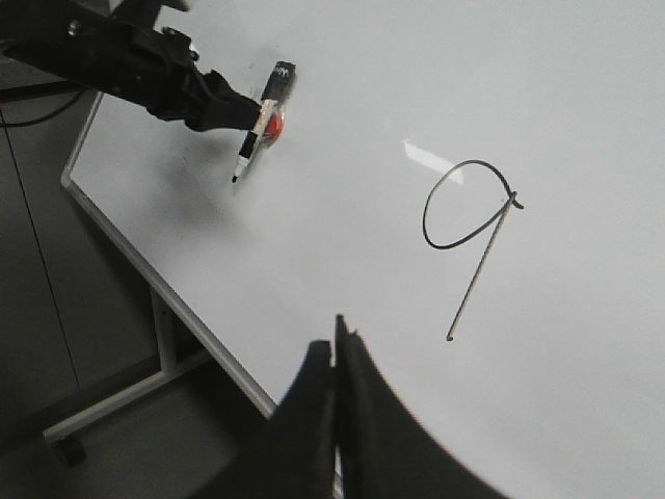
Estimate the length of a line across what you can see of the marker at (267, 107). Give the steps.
Physical span: about 14.2 cm
Edge pixels: (234, 182), (288, 62)
Span in the image = sqrt((288 - 234)^2 + (182 - 62)^2) = 132 px
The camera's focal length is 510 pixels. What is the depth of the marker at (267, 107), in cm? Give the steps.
Distance = focal length * physical span / span in the image = 510 * 14.2 / 132 = 54.9 cm
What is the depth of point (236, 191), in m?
0.59
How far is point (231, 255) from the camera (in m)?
0.58
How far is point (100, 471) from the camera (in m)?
1.18
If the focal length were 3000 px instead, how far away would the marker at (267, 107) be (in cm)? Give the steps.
Distance = focal length * physical span / span in the image = 3000 * 14.2 / 132 = 322.7 cm
